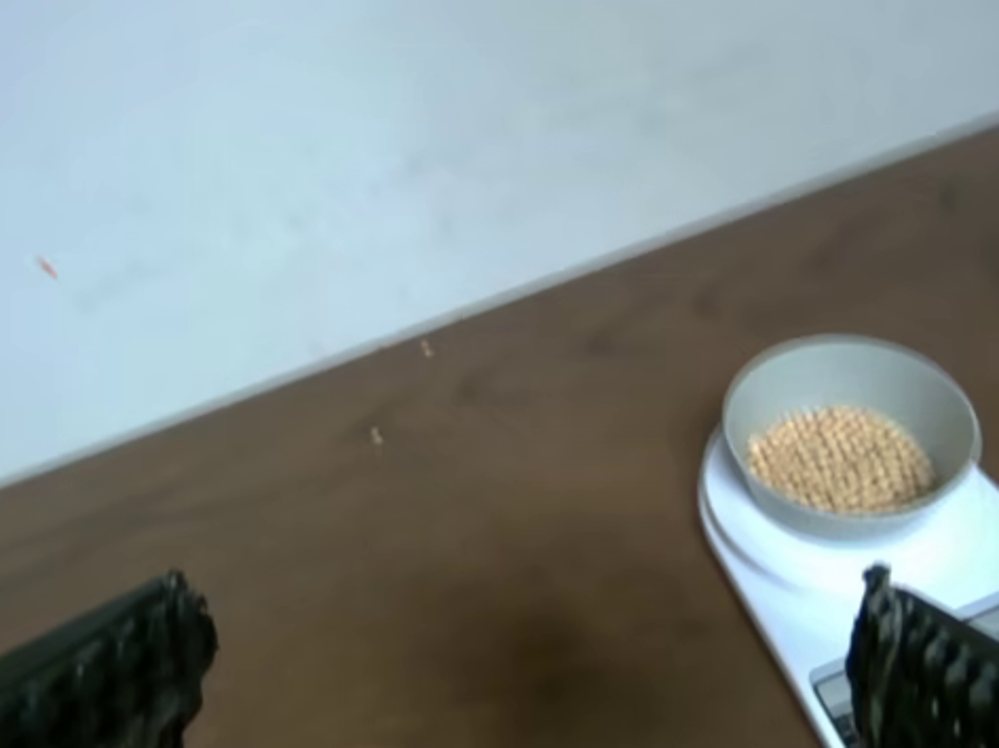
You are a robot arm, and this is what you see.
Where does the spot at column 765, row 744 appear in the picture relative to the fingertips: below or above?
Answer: The spot at column 765, row 744 appears below the fingertips in the picture.
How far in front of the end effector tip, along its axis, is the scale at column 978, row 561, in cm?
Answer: 19.7 cm.
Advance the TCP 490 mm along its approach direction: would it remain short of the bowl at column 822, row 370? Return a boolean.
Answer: false
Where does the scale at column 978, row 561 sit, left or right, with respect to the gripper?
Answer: Going by the photo, right.
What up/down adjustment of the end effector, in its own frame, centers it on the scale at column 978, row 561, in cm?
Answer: Go 15.9 cm down.
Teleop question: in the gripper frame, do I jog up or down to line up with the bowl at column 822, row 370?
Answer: Shift down.
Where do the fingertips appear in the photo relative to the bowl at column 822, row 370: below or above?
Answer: The fingertips appear below the bowl at column 822, row 370 in the photo.
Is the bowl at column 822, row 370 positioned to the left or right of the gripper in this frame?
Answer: I'm going with right.
